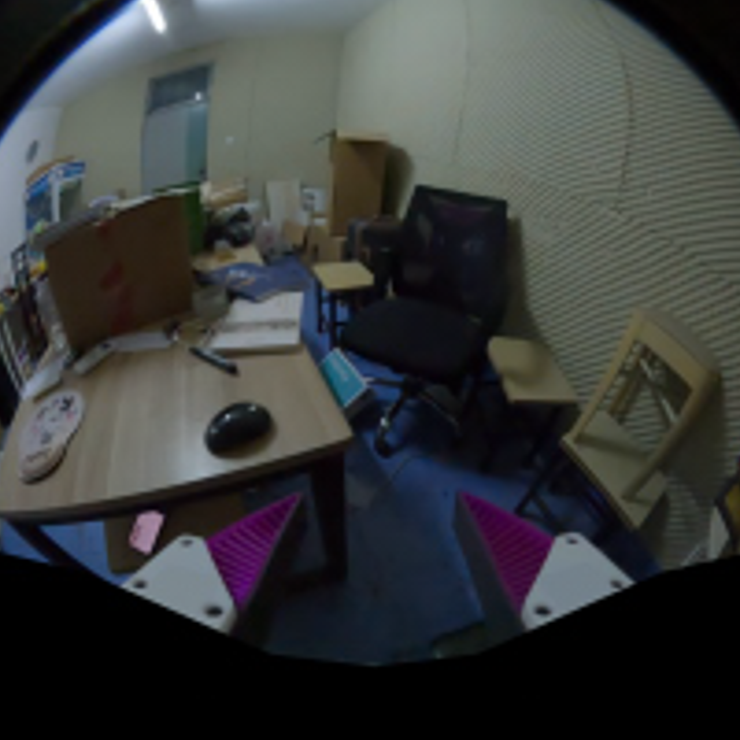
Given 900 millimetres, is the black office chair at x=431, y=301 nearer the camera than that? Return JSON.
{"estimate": false}
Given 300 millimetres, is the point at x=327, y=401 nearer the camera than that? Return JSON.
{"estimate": false}
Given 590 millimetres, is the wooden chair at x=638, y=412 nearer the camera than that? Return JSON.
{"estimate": false}
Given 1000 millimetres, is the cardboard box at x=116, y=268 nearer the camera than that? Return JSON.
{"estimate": true}
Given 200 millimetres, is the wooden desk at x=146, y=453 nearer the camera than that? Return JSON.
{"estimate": false}
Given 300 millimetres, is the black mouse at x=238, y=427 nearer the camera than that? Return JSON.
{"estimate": false}
